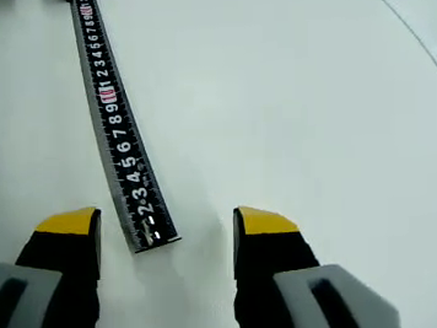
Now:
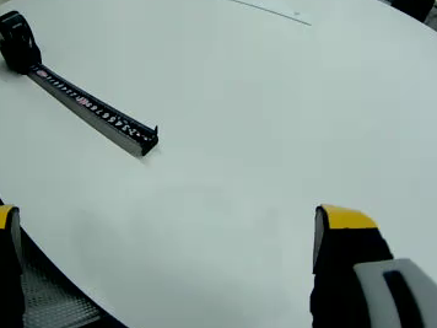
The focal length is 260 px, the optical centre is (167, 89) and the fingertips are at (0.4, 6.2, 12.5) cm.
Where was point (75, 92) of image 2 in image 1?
[101, 53]
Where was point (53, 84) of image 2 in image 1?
[86, 30]
